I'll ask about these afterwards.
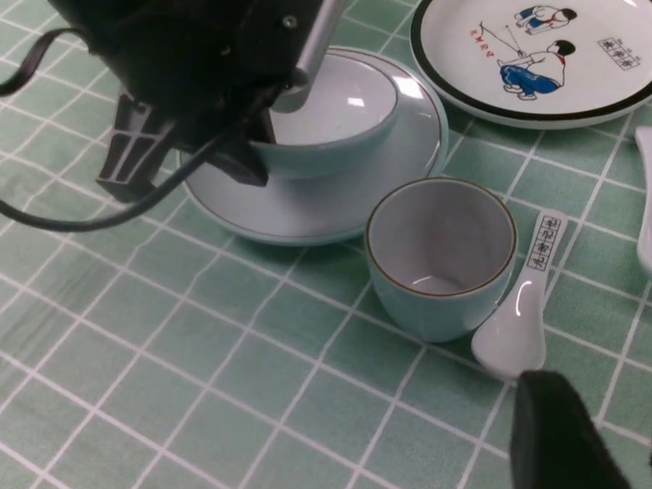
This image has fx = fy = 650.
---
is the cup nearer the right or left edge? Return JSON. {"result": "right"}
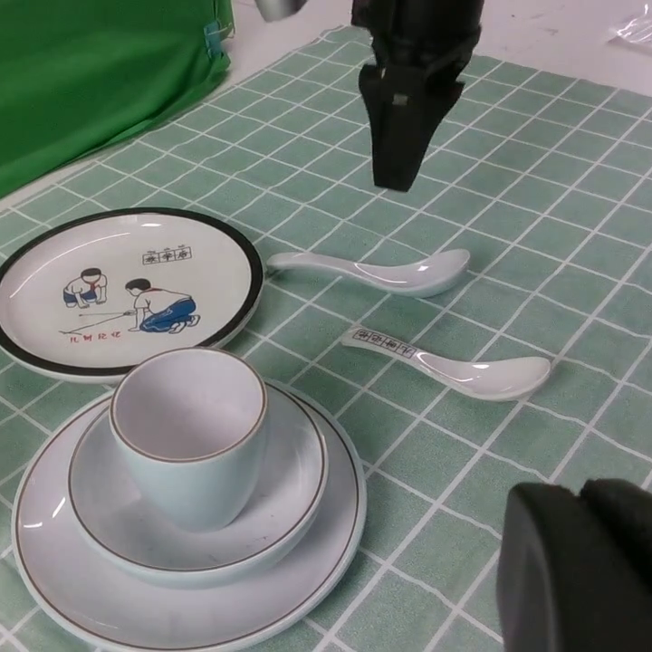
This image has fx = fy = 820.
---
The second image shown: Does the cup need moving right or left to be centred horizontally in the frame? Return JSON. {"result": "right"}
